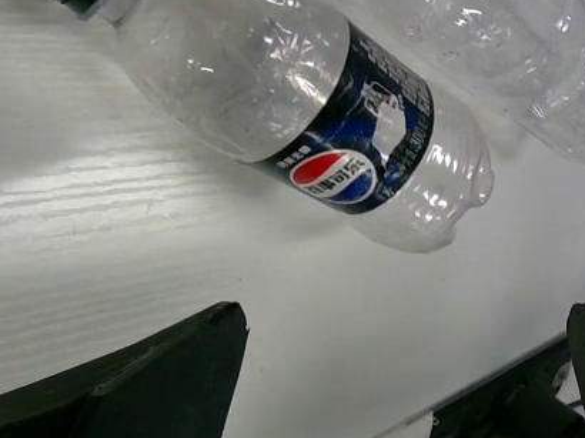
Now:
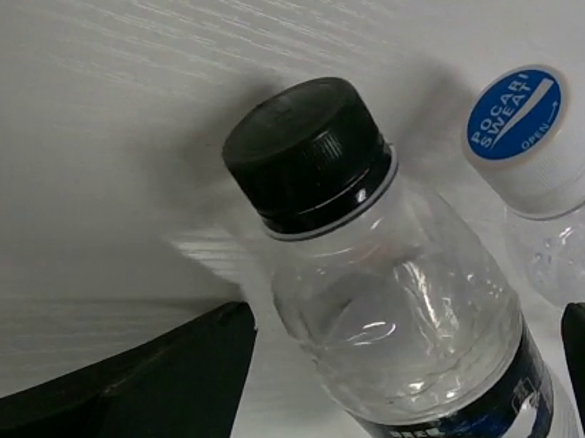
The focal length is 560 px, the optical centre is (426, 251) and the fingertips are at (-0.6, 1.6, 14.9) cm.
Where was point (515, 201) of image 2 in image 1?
out of view
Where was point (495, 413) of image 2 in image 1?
[352, 117]
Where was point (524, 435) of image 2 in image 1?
[399, 136]
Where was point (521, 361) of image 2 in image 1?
[360, 67]
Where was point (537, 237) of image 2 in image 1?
out of view
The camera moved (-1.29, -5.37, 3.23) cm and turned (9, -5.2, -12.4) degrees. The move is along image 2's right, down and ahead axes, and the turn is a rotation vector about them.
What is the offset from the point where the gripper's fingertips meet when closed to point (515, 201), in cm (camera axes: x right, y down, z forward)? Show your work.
Same point in image 1: out of view, so can't triangulate
Depth by eye ≈ 13.3 cm
Right of the camera = (x − centre x) × depth / focal length = (515 − 426) × 13.3 / 560 = 2.1 cm
Down from the camera = (y − centre y) × depth / focal length = (201 − 251) × 13.3 / 560 = -1.2 cm
From the fingertips = (right, down, depth) − fingertips = (2.1, -1.2, 13.3) − (-0.6, 1.6, 14.9) = (2.7, -2.8, -1.6) cm
If I closed now, would that point be between the fingertips? no
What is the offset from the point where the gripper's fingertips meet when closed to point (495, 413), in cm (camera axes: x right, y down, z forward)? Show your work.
Same point in image 1: (352, 117)
Lens distortion: small
With the camera's turn undone = (352, 117) rotated by (-9, 5.2, 12.4) degrees = (424, 200)
Parallax in y = 200 − 413 = -213 px
Pixels from centre = 200 − 251 = -51 px
Depth = (focal length × move down − pixels from centre × move ahead) / parallax = (560 × (-5.37) − (-51) × 3.23) / (-213) = (-3007.2 − (-164.73)) / (-213) = -2842.47 / (-213) = 13.3 cm
Right of the camera = (x − centre x) × depth / focal length = (495 − 426) × 13.3 / 560 = 1.6 cm
Down from the camera = (y − centre y) × depth / focal length = (413 − 251) × 13.3 / 560 = 3.8 cm
From the fingertips = (right, down, depth) − fingertips = (1.6, 3.8, 13.3) − (-0.6, 1.6, 14.9) = (2.2, 2.2, -1.6) cm
If I closed now, would that point be between the fingertips? maybe
